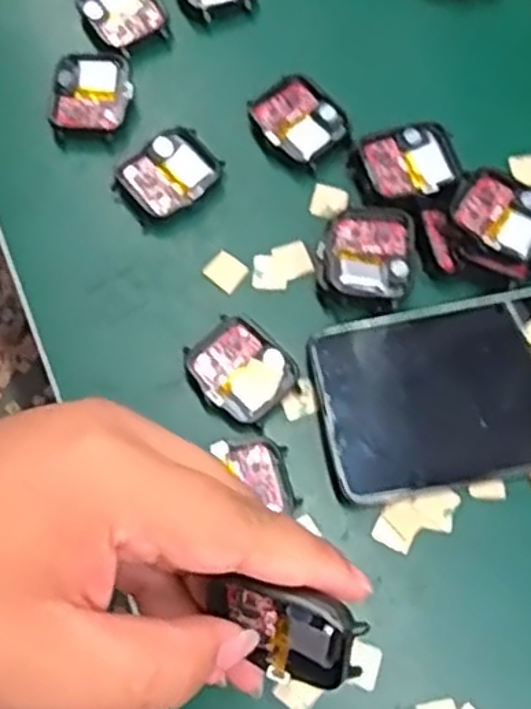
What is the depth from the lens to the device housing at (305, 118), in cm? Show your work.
Edge pixels: (269, 88), (326, 159)
Real size across the view ≈ 4.3 cm
Apparent size = √((326 - 269)² + (159 - 88)²) = 91 px
Focal length ≈ 850 px
Distance from the camera = focal length · real size / apparent size = 850 · 4.3 / 91 = 40.2 cm
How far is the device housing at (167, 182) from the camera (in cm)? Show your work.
Edge pixels: (130, 209), (205, 146)
Real size across the view ≈ 4.6 cm
Apparent size = √((205 - 130)² + (209 - 146)²) = 98 px
Distance from the camera = focal length · real size / apparent size = 850 · 4.6 / 98 = 39.9 cm
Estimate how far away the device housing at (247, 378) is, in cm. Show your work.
Edge pixels: (205, 336), (276, 407)
Real size across the view ≈ 4.4 cm
Apparent size = √((276 - 205)² + (407 - 336)²) = 100 px
Distance from the camera = focal length · real size / apparent size = 850 · 4.4 / 100 = 37.4 cm
